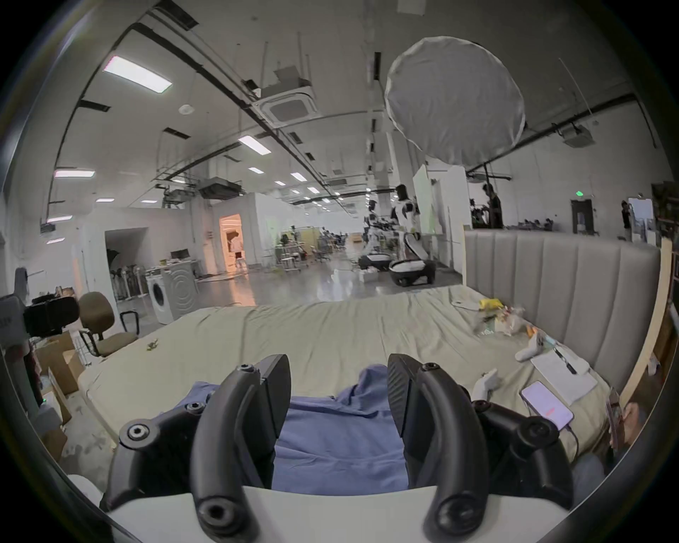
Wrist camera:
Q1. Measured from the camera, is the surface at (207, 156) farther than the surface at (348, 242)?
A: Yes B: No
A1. B

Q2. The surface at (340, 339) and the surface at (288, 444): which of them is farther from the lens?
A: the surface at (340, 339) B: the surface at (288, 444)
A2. A

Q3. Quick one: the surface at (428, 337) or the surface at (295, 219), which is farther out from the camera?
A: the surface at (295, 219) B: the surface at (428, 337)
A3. A

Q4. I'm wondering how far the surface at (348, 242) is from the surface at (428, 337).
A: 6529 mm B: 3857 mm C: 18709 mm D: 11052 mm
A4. A

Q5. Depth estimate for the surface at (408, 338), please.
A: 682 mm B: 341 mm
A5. A

